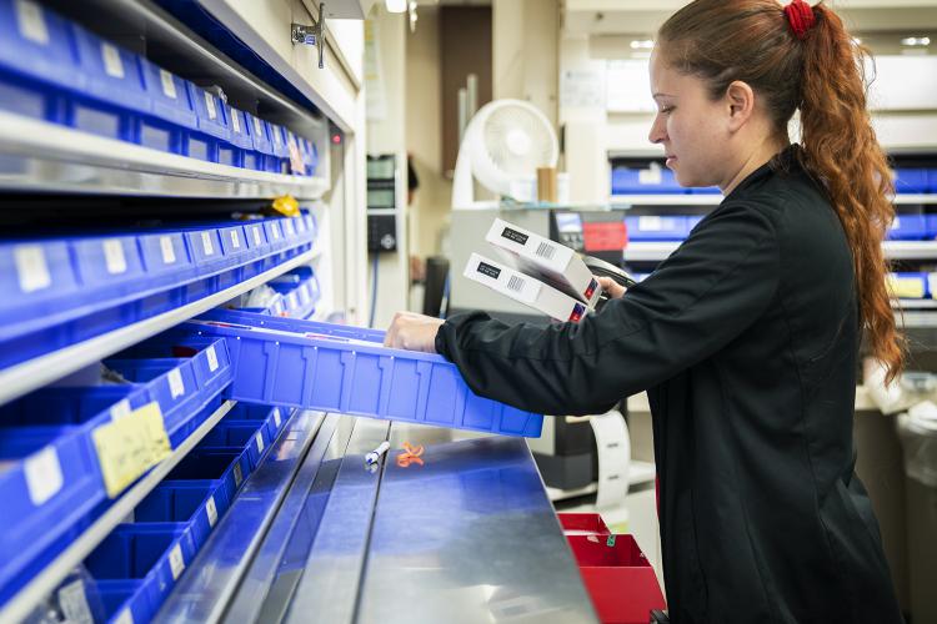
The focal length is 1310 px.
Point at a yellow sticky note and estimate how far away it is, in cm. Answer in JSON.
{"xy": [130, 447], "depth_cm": 115.4}
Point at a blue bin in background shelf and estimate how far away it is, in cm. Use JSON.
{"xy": [357, 380], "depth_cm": 152.8}
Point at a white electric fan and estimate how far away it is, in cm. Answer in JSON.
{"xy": [501, 150], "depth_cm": 290.4}
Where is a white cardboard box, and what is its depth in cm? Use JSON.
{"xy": [524, 288], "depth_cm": 161.2}
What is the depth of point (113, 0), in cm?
119.6
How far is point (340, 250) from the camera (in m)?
2.432
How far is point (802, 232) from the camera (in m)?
1.392
